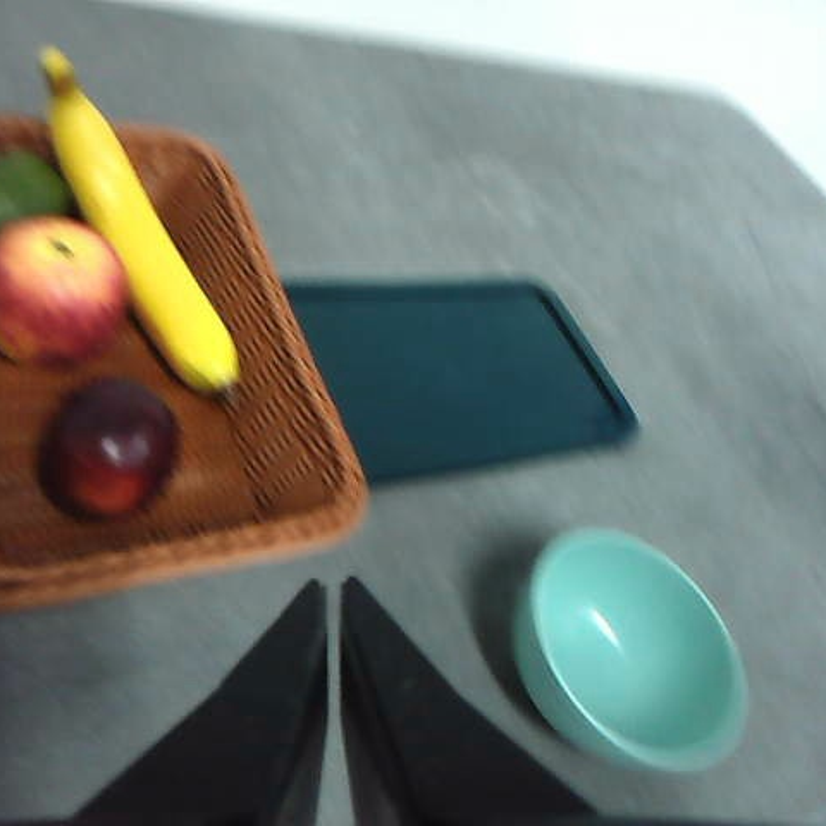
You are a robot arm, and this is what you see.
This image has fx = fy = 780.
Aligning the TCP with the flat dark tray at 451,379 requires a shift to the right.
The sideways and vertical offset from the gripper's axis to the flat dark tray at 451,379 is 8cm to the right and 9cm down.
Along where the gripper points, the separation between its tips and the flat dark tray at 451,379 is 41cm.
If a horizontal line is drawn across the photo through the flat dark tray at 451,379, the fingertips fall below it.
